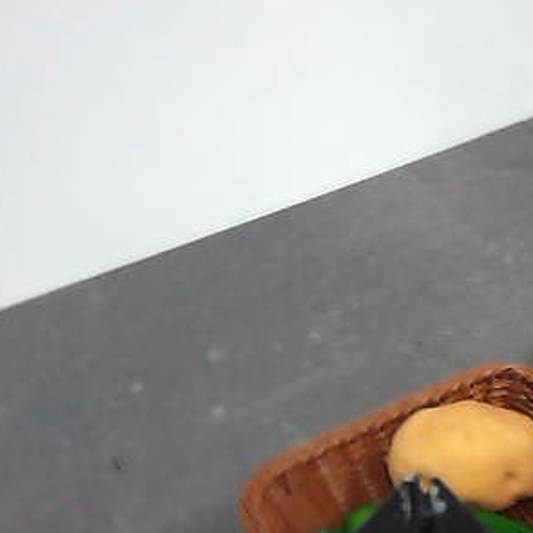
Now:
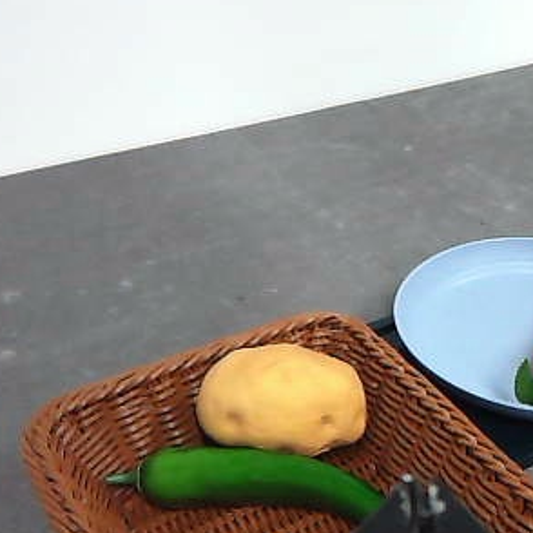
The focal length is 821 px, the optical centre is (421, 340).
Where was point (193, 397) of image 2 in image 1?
[383, 456]
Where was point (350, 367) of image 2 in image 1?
[529, 419]
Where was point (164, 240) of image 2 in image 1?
[344, 288]
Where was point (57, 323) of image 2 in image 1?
[257, 379]
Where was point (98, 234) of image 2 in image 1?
[286, 288]
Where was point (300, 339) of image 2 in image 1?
[479, 393]
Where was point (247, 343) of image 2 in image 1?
[430, 400]
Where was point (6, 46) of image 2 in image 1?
[195, 121]
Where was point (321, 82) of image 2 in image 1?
[480, 109]
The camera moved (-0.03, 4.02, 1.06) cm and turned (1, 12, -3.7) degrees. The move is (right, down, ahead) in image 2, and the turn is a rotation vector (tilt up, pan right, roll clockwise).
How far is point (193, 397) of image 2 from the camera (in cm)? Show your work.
In image 1: (383, 456)
Lens distortion: small
Without the rotation = (383, 456) rotated by (-1, -12, 3.7) degrees = (198, 466)
Disparity in y = 466 - 397 = 69 px
Pixels from centre = 466 - 340 = 126 px
Depth = (focal length * move down - pixels from centre * move ahead) / disparity = (821 * 4.02 - 126 * 1.06) / 69 = (3300.42 - 133.56) / 69 = 3166.86 / 69 = 45.9 cm
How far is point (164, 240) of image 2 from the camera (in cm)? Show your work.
In image 1: (344, 288)
Lens distortion: small
Without the rotation = (344, 288) rotated by (-1, -12, 3.7) degrees = (168, 290)
Disparity in y = 290 - 240 = 50 px
Pixels from centre = 290 - 340 = -50 px
Depth = (focal length * move down - pixels from centre * move ahead) / disparity = (821 * 4.02 - (-50) * 1.06) / 50 = (3300.42 - (-53)) / 50 = 3353.42 / 50 = 67.1 cm
